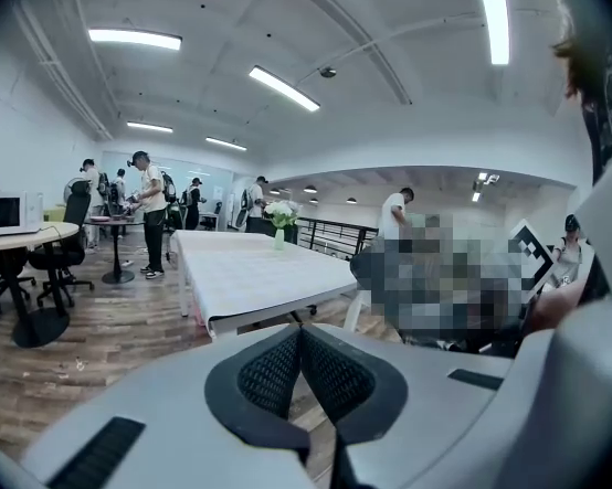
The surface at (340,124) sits 12.7 feet from the camera.
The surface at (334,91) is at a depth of 9.6 feet.
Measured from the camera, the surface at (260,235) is 5.2 feet away.
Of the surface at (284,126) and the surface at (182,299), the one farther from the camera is the surface at (284,126).
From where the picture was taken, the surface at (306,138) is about 15.8 feet away.
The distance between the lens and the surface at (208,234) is 3.9 feet.
